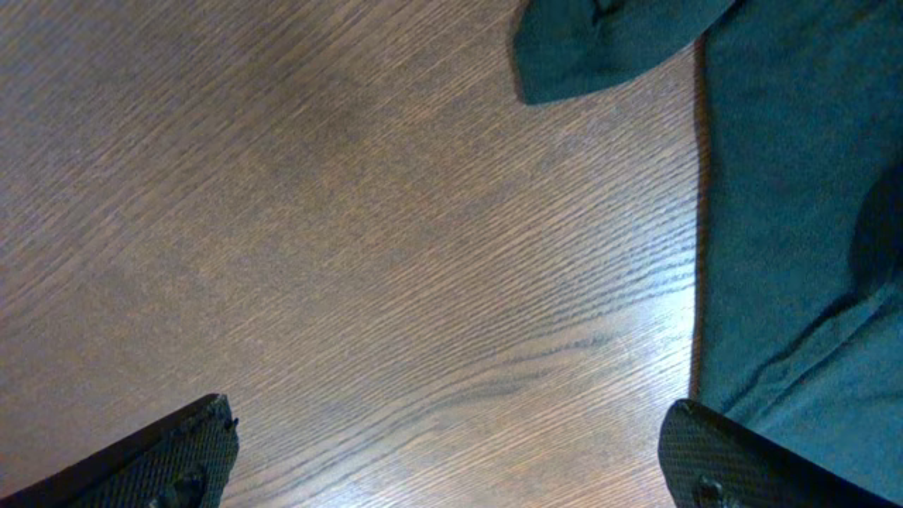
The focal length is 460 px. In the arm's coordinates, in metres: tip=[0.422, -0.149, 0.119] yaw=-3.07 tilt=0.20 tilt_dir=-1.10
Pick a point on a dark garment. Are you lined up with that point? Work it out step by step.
Dark garment: at (800, 376)
Spot straight below the gripper: (470, 262)
Gap right in the picture ≈ 0.159 m
Gap up in the picture ≈ -0.051 m
Picture right, in the arm's axes = (cos(yaw), sin(yaw)) = (cos(-3.07), sin(-3.07)) = (-0.997, -0.072)
Picture up, in the arm's axes = (-sin(yaw), cos(yaw)) = (0.072, -0.997)
Move = gap right · picture right + gap up · picture up = 0.159 · (-0.997, -0.072) + (-0.051) · (0.072, -0.997) = (-0.162, 0.039) m
Goal = tip + move = (0.422, -0.149) + (-0.162, 0.039) = (0.260, -0.110) m
Length of the move = √((-0.162)² + 0.039²) = 0.167 m
Lined up (within 0.02 m)? 0.167 ≥ 0.02, so no
